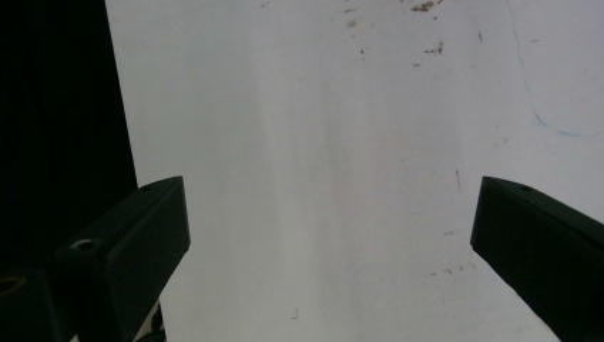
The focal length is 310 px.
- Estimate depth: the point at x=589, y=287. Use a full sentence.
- The distance between the camera and the point at x=589, y=287 comes out to 6.2cm.
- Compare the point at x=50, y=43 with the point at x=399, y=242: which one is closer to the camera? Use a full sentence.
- Out of the point at x=50, y=43 and the point at x=399, y=242, closest to the camera is the point at x=399, y=242.
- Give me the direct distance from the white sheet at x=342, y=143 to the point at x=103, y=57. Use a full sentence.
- Taking depth into account, the white sheet at x=342, y=143 and the point at x=103, y=57 are 27.8cm apart.
